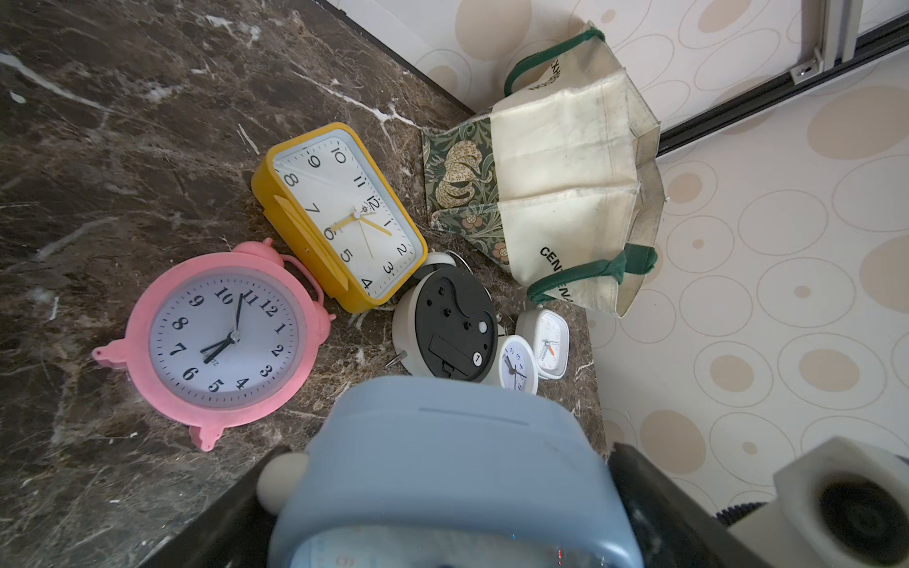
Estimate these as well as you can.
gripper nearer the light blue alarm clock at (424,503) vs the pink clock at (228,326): the light blue alarm clock
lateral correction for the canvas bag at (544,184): right
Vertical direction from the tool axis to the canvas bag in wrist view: up
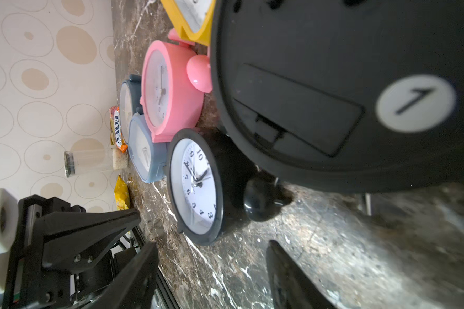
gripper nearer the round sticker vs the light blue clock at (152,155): the round sticker
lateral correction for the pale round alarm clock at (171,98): left
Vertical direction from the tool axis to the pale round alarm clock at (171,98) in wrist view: up
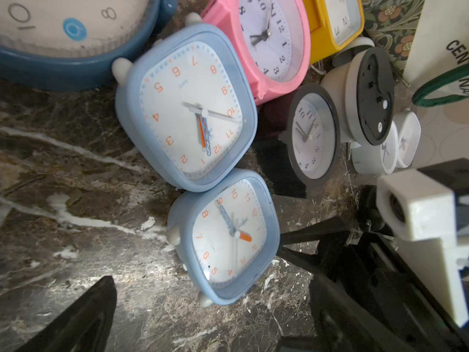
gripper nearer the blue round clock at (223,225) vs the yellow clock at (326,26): the blue round clock
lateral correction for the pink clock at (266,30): right
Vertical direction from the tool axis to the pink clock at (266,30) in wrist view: up
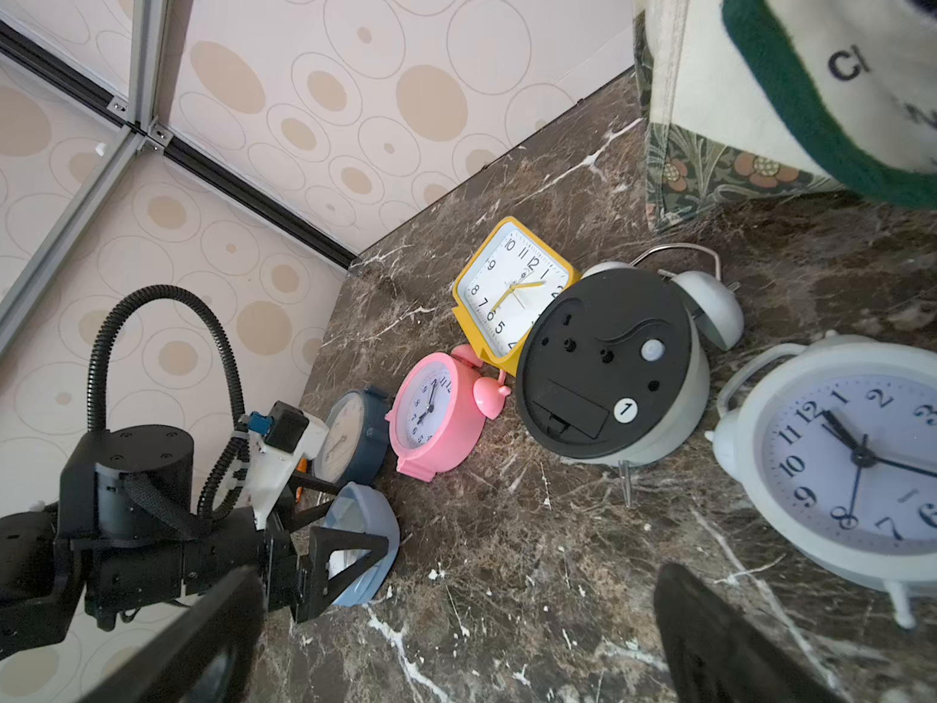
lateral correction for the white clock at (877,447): right
